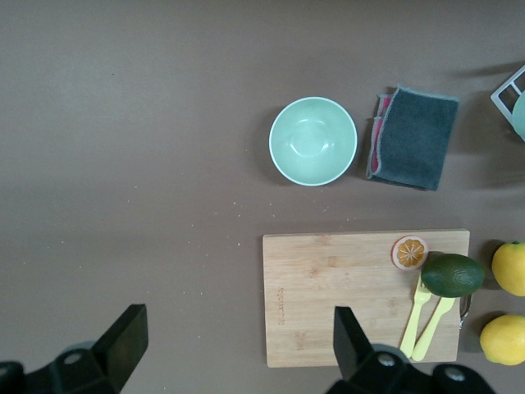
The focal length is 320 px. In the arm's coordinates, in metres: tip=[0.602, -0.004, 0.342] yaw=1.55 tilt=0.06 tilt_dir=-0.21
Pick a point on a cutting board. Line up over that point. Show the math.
Cutting board: at (316, 272)
Where the gripper would land: (257, 199)
Gap right in the image ~ 0.093 m
Gap up in the image ~ -0.120 m
Image right, in the arm's axes = (cos(yaw), sin(yaw)) = (cos(1.55), sin(1.55)) = (0.021, 1.000)
Image up, in the arm's axes = (-sin(yaw), cos(yaw)) = (-1.000, 0.021)
Move = gap right * image right + gap up * image up = 0.093 * (0.021, 1.000) + (-0.120) * (-1.000, 0.021) = (0.122, 0.090) m
Goal = tip + move = (0.602, -0.004) + (0.122, 0.090) = (0.724, 0.086) m
Length of the move = sqrt(0.122**2 + 0.090**2) = 0.152 m
Lined up already (within 0.02 m)? 0.152 >= 0.02, so no
